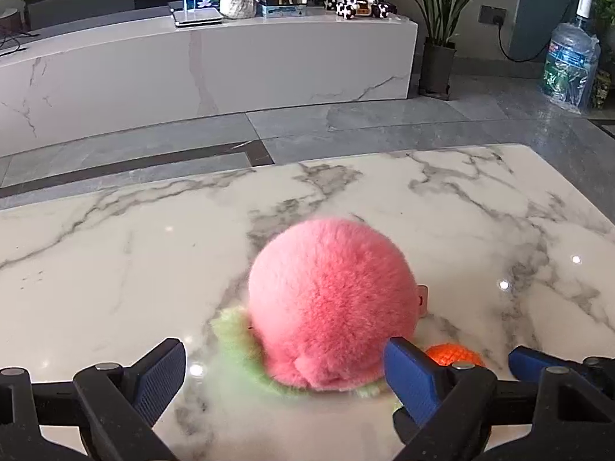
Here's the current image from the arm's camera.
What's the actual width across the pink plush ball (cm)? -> 7.8 centimeters
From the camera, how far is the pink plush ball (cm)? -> 17.6 centimeters
